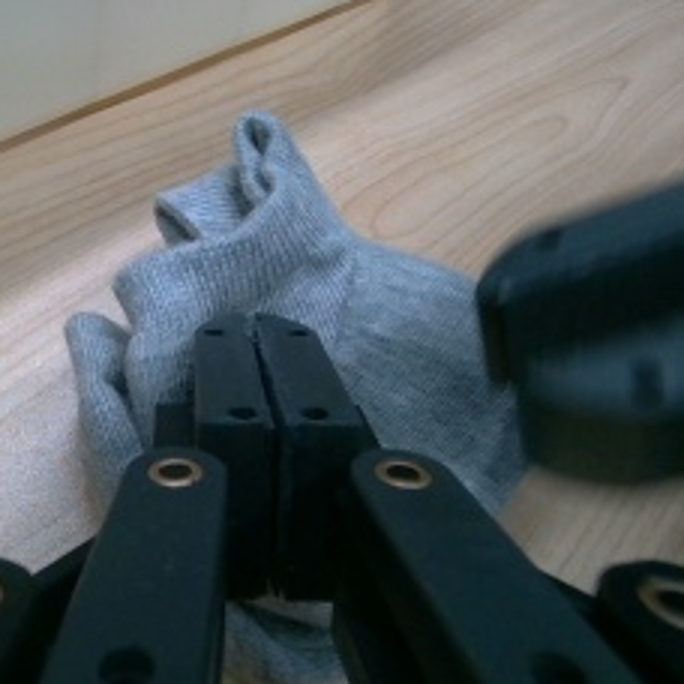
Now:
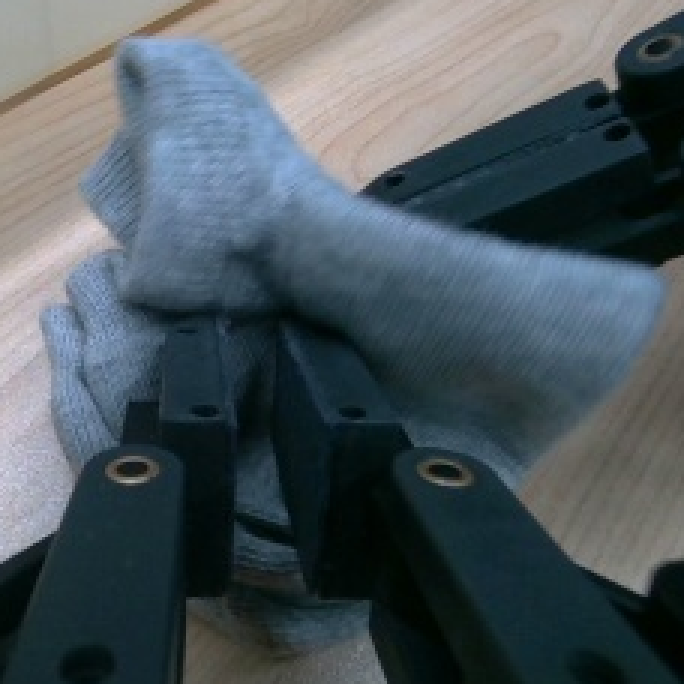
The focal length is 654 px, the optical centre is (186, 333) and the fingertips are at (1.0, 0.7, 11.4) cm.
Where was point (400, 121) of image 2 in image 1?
[417, 185]
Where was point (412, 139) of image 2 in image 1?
[427, 204]
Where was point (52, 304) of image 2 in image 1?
[83, 312]
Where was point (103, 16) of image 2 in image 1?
[151, 52]
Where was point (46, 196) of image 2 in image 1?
[80, 220]
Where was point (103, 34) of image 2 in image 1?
[148, 69]
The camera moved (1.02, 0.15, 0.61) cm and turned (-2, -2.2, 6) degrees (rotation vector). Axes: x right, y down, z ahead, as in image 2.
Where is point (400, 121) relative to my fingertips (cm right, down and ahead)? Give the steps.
Match in image 1: (417, 185)
Lens distortion: small
Without the rotation = (417, 185) rotated by (2, 2.2, -6) degrees = (429, 133)
Disparity in x = 429 - 400 = 29 px
Pixels from centre = 429 - 186 = 243 px
Depth = (focal length * move right - pixels from centre * move ahead) / disparity = (654 * 1.02 - 243 * 0.61) / 29 = (667.08 - 148.23) / 29 = 518.85 / 29 = 17.9 cm
Right of the camera = (x - centre x) * depth / focal length = (400 - 186) * 17.9 / 654 = 5.9 cm
Down from the camera = (y - centre y) * depth / focal length = (121 - 333) * 17.9 / 654 = -5.8 cm
From the fingertips = (right, down, depth) - fingertips = (5.9, -5.8, 17.9) - (1.0, 0.7, 11.4) = (4.9, -6.5, 6.5) cm
If I closed now, would that point be between the fingertips? no
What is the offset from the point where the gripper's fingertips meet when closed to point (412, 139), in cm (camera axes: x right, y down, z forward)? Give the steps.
Match in image 1: (427, 204)
Lens distortion: small
Without the rotation = (427, 204) rotated by (2, 2.2, -6) degrees = (442, 152)
Disparity in x = 442 - 412 = 30 px
Pixels from centre = 442 - 186 = 256 px
Depth = (focal length * move right - pixels from centre * move ahead) / disparity = (654 * 1.02 - 256 * 0.61) / 30 = (667.08 - 156.16) / 30 = 510.92 / 30 = 17.0 cm
Right of the camera = (x - centre x) * depth / focal length = (412 - 186) * 17.0 / 654 = 5.9 cm
Down from the camera = (y - centre y) * depth / focal length = (139 - 333) * 17.0 / 654 = -5.0 cm
From the fingertips = (right, down, depth) - fingertips = (5.9, -5.0, 17.0) - (1.0, 0.7, 11.4) = (4.9, -5.7, 5.6) cm
If I closed now, would that point be between the fingertips? no
